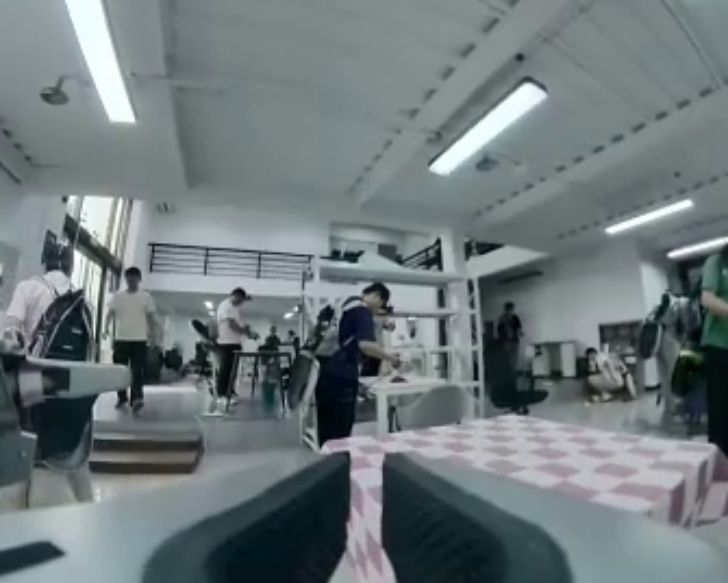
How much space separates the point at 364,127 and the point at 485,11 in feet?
4.572

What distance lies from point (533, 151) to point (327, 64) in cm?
221.8

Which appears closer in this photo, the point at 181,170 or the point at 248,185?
the point at 181,170

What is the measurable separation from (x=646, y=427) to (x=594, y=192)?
2.919 metres

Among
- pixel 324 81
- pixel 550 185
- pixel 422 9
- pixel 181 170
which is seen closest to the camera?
pixel 422 9

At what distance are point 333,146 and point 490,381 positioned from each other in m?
3.081

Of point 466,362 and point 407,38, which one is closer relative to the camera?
point 407,38

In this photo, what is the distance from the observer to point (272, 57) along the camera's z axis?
6.262ft

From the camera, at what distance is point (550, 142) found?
2797mm

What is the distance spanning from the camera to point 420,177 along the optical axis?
3.577 metres

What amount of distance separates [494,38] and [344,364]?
2.472 meters

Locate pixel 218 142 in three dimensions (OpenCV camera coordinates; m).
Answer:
(-1.379, -1.410, 2.796)

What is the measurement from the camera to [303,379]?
2.376 m

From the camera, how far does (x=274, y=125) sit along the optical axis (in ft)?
8.633

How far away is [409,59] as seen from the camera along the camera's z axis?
6.464 feet

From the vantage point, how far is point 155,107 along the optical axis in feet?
6.858

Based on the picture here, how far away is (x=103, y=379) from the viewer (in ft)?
0.820

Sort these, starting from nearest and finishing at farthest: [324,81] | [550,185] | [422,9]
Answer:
[422,9]
[324,81]
[550,185]

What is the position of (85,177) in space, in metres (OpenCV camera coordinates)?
(-3.068, -1.258, 2.865)

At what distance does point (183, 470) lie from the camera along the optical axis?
2347mm

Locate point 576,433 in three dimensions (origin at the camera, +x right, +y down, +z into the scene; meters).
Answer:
(0.585, 0.392, 0.765)

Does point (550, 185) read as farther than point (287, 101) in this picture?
Yes

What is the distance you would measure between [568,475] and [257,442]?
3.473 metres
